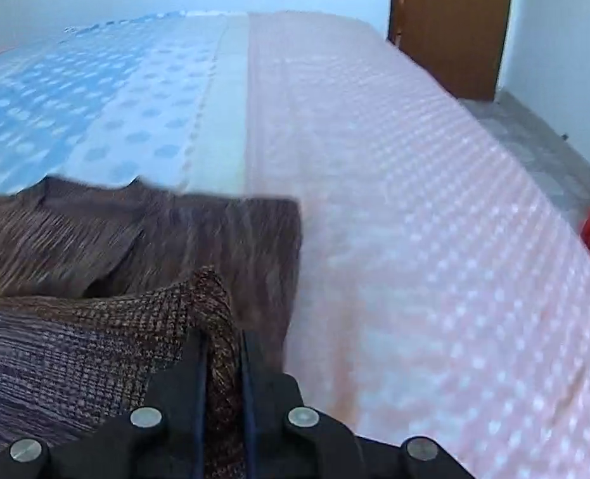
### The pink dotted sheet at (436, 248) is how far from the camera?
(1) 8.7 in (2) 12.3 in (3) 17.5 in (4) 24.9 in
2

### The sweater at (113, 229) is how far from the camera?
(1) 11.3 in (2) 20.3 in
1

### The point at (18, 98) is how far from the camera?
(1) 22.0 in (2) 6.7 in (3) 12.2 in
1

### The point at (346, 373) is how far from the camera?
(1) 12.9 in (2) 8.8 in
2

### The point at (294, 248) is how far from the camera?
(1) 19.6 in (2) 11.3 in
2

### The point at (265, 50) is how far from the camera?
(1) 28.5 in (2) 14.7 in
1

